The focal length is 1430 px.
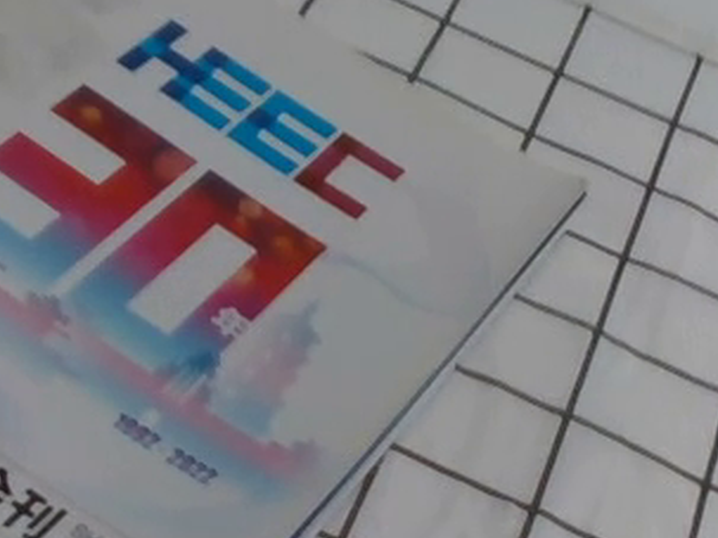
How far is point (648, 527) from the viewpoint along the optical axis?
43.0 centimetres

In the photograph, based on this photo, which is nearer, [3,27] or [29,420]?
[29,420]

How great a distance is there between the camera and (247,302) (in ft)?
1.433

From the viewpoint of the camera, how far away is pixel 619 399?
0.461 meters

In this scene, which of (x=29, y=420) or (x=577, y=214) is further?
(x=577, y=214)

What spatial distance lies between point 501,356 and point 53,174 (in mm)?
152

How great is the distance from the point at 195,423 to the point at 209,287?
51mm

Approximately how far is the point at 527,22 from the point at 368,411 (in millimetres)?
212

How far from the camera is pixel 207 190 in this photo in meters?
0.462

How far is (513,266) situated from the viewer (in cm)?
47.7

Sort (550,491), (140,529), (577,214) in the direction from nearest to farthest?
(140,529), (550,491), (577,214)

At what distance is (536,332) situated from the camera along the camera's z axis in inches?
18.50

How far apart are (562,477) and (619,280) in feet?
0.292

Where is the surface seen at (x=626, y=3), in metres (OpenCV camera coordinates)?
(0.105, -0.103, 0.578)

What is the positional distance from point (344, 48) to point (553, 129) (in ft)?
0.270

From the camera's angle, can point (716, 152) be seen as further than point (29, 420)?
Yes

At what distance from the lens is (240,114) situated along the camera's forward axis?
0.488 m

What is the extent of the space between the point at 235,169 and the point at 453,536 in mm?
143

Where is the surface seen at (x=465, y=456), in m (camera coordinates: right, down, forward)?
(0.032, 0.056, 0.431)

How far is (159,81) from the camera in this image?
488 millimetres

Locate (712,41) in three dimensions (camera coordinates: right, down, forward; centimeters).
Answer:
(13.8, -8.8, 57.6)

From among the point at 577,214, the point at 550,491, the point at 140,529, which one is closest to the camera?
the point at 140,529

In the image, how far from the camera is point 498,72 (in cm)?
54.8
